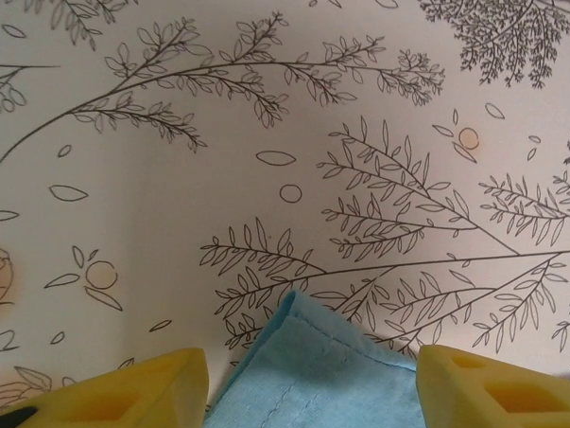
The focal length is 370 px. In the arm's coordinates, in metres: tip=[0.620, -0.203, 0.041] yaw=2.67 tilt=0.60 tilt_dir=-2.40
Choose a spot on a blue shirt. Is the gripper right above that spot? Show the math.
Blue shirt: at (316, 388)
Going straight down, the gripper lands at: (303, 352)
Error right in the picture ≈ 0.004 m
Error up in the picture ≈ -0.010 m
Picture right, in the arm's axes = (cos(yaw), sin(yaw)) = (cos(2.67), sin(2.67)) = (-0.891, 0.454)
Picture up, in the arm's axes = (-sin(yaw), cos(yaw)) = (-0.454, -0.891)
Move = error right · picture right + error up · picture up = 0.004 · (-0.891, 0.454) + (-0.010) · (-0.454, -0.891) = (0.001, 0.011) m
Goal = tip + move = (0.620, -0.203) + (0.001, 0.011) = (0.621, -0.192) m
Distance to move = √(0.001² + 0.011²) = 0.011 m
Lined up (within 0.02 m)? 0.011 < 0.02, so yes
